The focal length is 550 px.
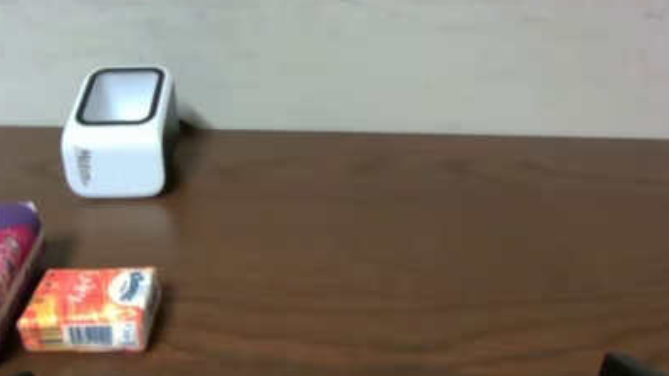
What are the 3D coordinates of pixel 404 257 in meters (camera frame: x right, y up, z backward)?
(0.052, -0.052, -0.404)

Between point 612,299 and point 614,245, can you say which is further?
point 614,245

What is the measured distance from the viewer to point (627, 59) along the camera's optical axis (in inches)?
21.87

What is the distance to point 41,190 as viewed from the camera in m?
0.49

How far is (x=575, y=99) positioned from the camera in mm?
578

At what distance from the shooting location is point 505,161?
543 mm

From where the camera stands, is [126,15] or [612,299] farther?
[126,15]

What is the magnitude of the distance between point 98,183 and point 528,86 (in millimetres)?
432

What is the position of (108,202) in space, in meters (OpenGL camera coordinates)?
(-0.201, -0.013, -0.473)

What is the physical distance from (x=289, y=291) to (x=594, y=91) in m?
0.40

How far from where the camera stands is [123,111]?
48.4 cm

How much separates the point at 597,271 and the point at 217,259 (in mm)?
275

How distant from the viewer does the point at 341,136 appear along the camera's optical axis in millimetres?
595

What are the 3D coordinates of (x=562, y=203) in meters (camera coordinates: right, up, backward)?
(0.195, -0.014, -0.475)

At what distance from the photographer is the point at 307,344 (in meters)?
0.33

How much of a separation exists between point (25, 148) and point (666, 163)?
653 millimetres

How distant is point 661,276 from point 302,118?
36.8cm

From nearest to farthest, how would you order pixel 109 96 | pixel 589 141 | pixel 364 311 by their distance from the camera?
pixel 364 311, pixel 109 96, pixel 589 141

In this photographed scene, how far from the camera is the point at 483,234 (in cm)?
43.2

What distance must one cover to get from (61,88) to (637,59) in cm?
60.8

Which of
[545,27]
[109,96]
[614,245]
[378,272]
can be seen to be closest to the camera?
[378,272]

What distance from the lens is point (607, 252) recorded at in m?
0.41
